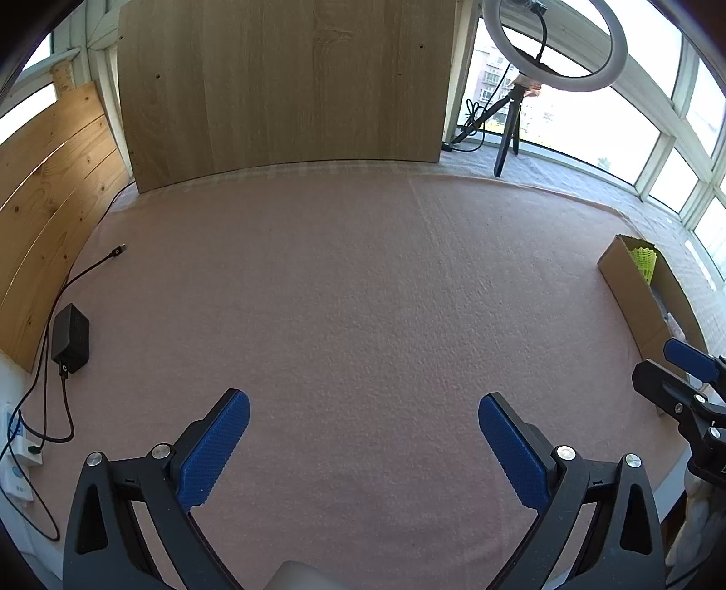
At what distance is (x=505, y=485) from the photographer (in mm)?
163

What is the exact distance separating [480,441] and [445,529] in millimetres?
74

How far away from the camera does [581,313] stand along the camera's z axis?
0.261 m

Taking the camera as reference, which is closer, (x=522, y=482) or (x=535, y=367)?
(x=522, y=482)

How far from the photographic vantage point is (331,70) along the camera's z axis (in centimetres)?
29.4

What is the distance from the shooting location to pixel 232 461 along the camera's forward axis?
165mm

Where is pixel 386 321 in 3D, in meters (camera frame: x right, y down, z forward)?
(0.019, 0.011, 0.240)

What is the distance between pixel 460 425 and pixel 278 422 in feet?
0.449

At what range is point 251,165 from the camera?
0.383m

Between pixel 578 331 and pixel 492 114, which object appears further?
pixel 492 114

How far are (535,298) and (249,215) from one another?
351 millimetres

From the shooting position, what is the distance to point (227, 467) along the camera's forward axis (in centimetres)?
16.2

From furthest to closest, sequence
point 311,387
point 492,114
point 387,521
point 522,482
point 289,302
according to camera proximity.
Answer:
1. point 492,114
2. point 289,302
3. point 311,387
4. point 387,521
5. point 522,482

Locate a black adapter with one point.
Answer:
[70, 334]

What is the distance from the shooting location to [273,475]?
0.536 ft

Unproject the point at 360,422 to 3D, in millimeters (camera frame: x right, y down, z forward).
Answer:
(-3, 82, 191)

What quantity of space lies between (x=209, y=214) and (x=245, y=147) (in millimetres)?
138

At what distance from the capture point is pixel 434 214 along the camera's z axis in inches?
13.07
